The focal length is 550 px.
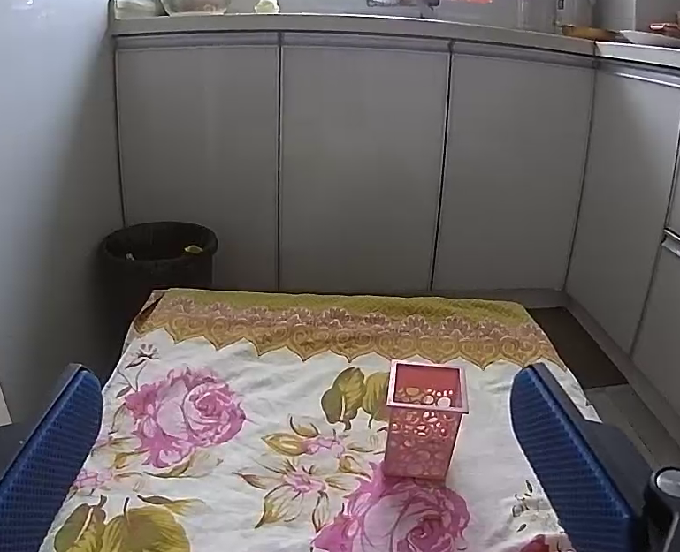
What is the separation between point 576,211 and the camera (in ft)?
4.572

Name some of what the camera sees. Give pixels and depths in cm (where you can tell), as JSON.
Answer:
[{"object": "pink perforated square holder", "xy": [423, 419], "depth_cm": 50.7}, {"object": "floral cloth", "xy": [222, 532], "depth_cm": 46.0}, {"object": "black bin", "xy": [160, 258]}]

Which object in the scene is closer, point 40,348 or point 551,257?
point 40,348

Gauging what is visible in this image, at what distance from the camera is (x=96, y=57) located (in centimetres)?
103.7

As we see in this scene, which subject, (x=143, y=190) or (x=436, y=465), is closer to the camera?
(x=436, y=465)

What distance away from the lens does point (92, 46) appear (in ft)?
3.288

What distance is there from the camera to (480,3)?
1652 mm

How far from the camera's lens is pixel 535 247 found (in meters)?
1.432

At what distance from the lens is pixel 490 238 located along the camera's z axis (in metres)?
1.410

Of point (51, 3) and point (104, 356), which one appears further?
point (104, 356)

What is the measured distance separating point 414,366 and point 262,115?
0.855m

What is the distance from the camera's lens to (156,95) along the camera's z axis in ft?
3.905

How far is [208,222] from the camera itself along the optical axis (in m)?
1.331

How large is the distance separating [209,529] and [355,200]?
3.232ft

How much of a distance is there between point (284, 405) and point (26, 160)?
1.876ft

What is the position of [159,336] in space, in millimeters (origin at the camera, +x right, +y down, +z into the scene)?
(-254, 88, 743)

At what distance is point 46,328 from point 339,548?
675 mm

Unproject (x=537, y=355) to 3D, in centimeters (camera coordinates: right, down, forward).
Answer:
(28.5, 11.8, 75.0)
